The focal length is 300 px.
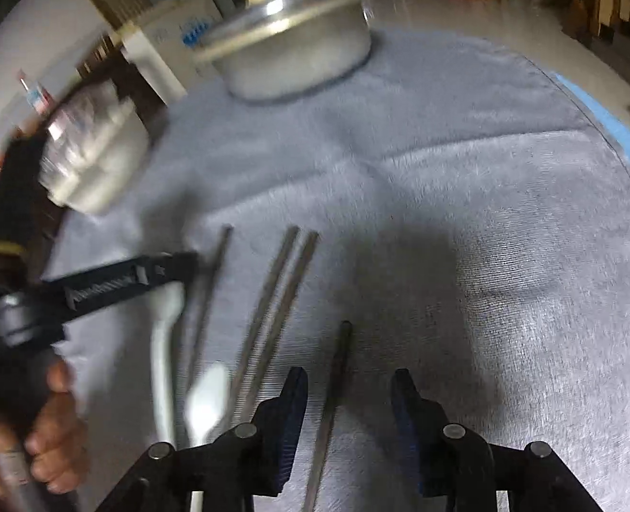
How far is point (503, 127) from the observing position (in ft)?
0.56

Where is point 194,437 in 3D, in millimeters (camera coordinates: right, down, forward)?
(-76, 104, 141)

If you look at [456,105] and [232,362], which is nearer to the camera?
[232,362]

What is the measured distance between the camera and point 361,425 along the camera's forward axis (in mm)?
120

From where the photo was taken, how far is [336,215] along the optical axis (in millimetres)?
181

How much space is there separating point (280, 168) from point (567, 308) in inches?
8.37

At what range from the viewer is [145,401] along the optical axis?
172mm

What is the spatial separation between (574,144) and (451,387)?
201 millimetres

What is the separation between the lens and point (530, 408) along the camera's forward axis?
0.09m

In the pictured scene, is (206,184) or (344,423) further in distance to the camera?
(206,184)

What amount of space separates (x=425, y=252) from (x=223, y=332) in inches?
4.99

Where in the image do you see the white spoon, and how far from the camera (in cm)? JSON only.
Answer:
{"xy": [164, 343], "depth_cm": 18.3}

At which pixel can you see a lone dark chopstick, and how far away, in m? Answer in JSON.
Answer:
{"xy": [334, 391], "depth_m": 0.132}

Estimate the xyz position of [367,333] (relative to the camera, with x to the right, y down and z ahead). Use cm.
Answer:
(2.6, 3.8, 14.0)

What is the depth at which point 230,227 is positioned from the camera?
0.21 metres

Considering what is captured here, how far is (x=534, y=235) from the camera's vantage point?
0.13 meters

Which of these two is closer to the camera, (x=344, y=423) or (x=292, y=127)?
(x=344, y=423)

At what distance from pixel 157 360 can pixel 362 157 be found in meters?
0.20

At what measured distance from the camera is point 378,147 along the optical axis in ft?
0.65
